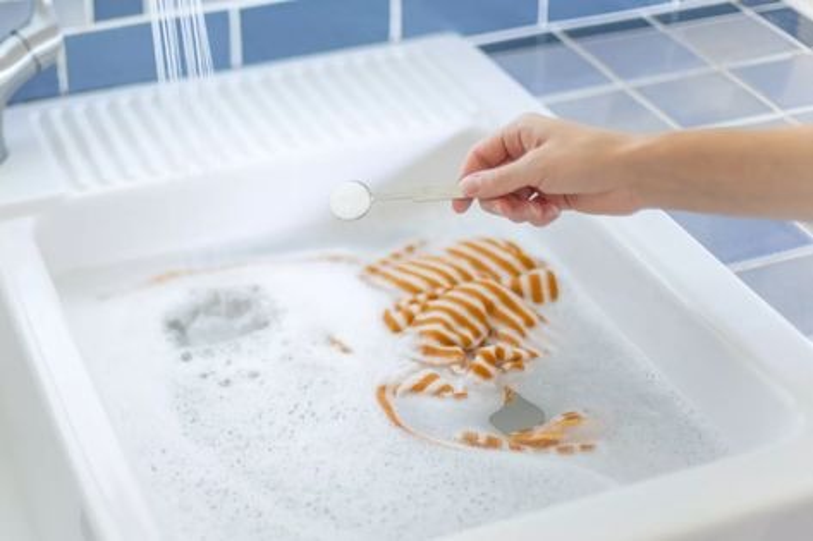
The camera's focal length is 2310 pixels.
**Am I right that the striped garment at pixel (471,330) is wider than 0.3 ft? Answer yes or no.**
Yes.

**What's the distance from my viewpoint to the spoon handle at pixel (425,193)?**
6.2 ft.

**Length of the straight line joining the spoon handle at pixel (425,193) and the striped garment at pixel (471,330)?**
0.7 ft.

